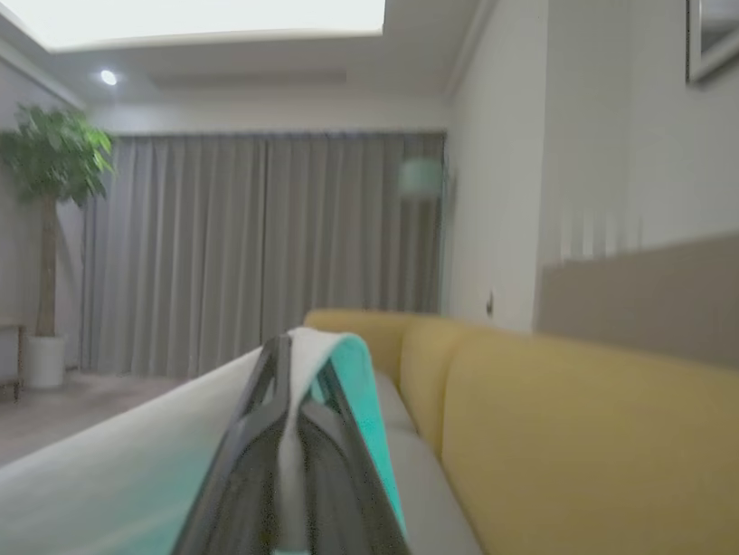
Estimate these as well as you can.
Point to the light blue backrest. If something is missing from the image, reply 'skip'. skip
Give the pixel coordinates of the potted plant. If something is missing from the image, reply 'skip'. (48, 157)
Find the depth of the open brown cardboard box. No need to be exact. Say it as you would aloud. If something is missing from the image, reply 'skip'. skip
